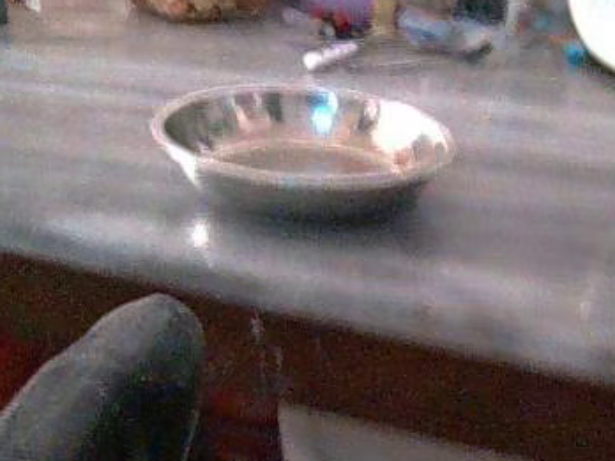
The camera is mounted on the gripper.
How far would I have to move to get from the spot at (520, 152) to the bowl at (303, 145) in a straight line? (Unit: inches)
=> ~5.2in
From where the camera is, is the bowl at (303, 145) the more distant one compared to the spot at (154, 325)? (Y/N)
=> Y
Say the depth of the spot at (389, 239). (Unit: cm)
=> ~30.8cm
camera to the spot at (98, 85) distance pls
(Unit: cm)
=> ~48.1cm
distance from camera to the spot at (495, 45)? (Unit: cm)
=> ~67.9cm
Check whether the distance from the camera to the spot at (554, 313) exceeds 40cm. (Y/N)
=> N
